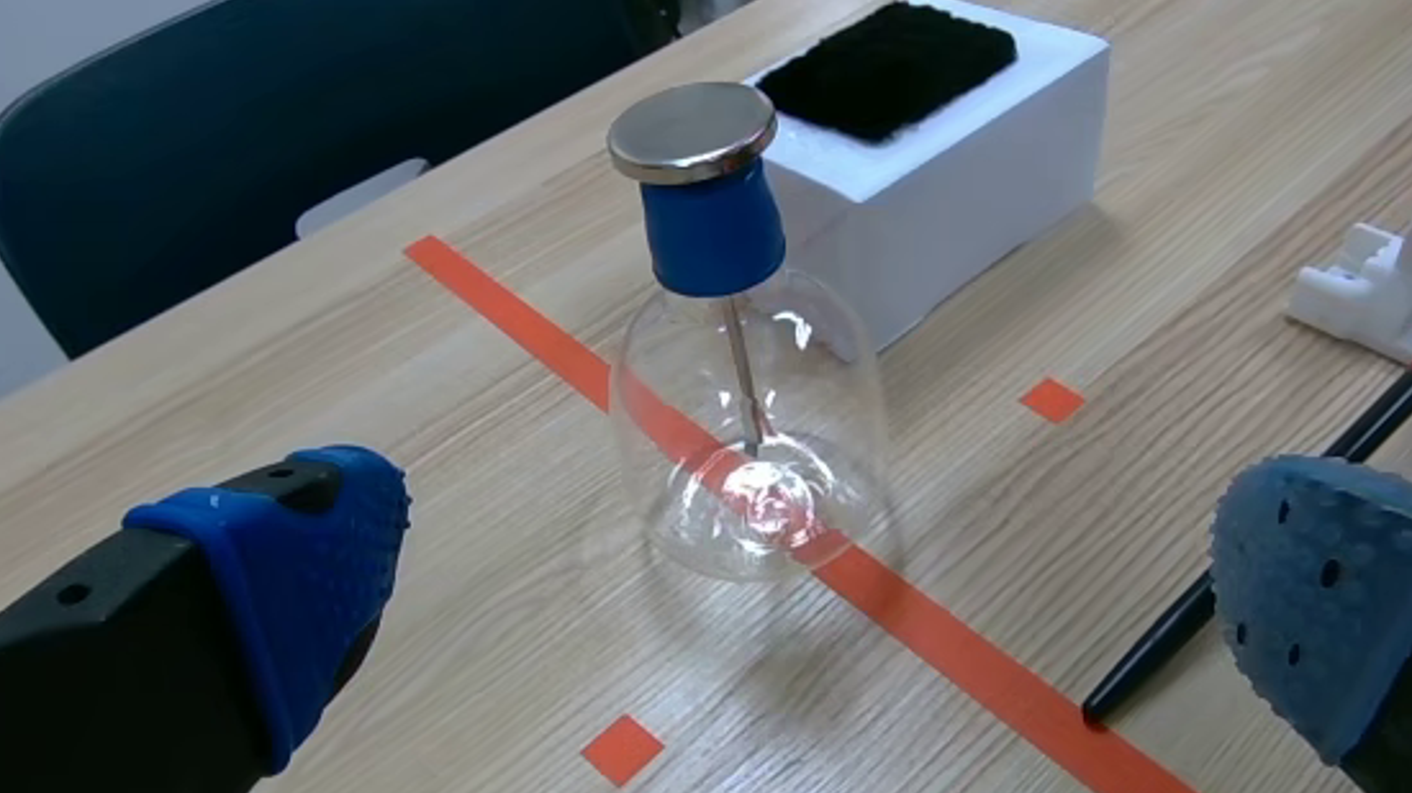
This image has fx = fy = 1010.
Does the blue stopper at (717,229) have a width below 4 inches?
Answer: yes
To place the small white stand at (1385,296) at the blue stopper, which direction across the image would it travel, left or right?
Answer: left
